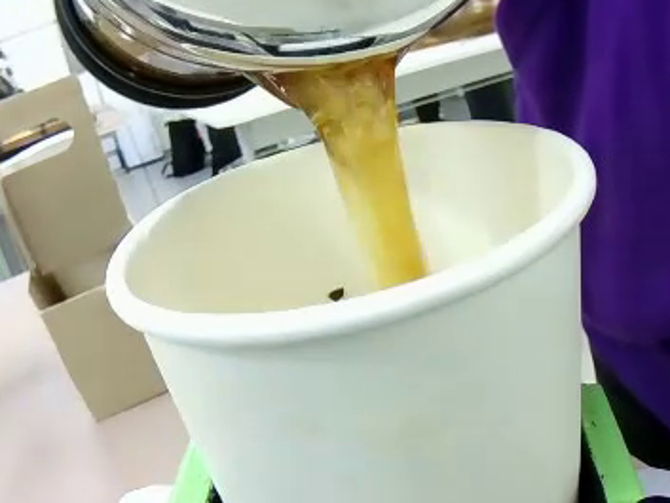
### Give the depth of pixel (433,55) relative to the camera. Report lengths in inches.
68.5 inches

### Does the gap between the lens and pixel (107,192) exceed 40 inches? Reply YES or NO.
NO

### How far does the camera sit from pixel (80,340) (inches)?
17.2 inches

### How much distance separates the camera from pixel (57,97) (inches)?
18.5 inches

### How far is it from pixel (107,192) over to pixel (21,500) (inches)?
9.1 inches

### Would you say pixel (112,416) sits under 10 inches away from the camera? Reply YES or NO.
NO

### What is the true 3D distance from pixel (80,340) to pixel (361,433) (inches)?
15.6 inches

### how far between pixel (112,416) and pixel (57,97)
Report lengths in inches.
9.1 inches

